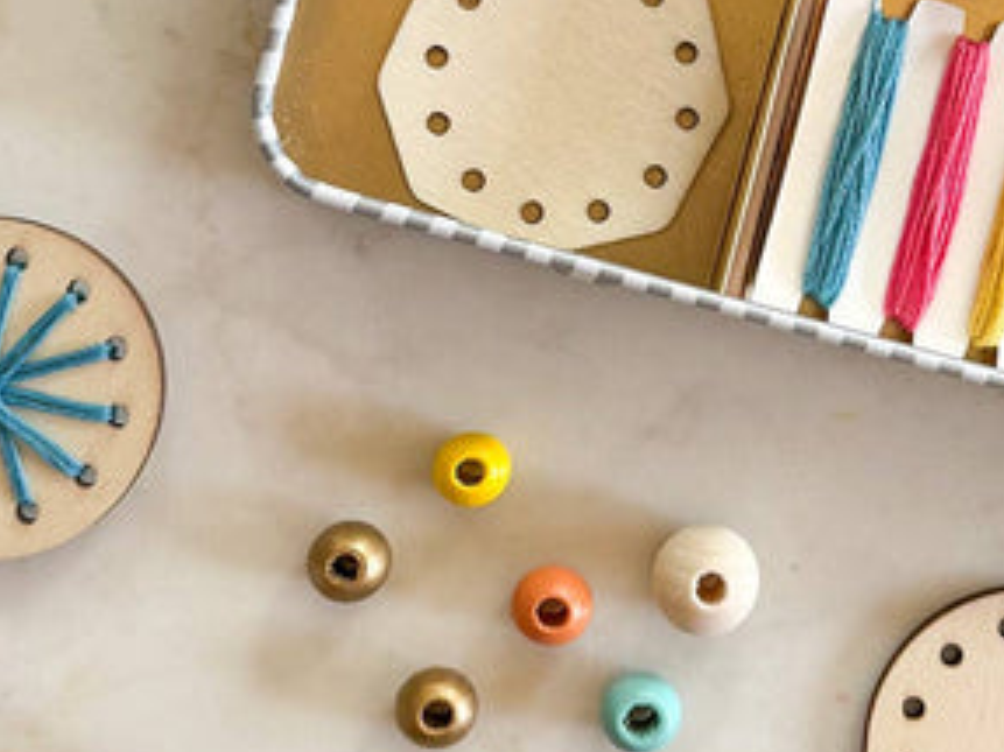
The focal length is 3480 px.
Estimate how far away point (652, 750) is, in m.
0.467
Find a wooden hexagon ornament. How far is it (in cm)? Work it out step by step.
Location: (554, 85)
Opposite edges: (383, 99), (722, 71)
Span in pixels = √((722 − 383)² + (99 − 71)²) = 340 px
Physical span ≈ 4.5 cm
Depth = focal length × physical span ÷ span in pixels = 3480 × 4.5 ÷ 340 = 46.1 cm
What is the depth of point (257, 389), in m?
0.465
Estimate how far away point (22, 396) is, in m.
0.457
